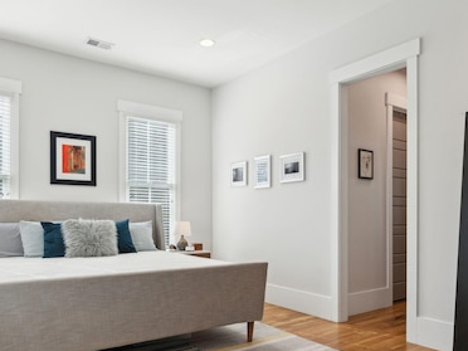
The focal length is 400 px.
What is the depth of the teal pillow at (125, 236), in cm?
430.9
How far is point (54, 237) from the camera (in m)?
3.881
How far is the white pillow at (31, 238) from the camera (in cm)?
391.3
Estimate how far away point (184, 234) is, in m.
5.055
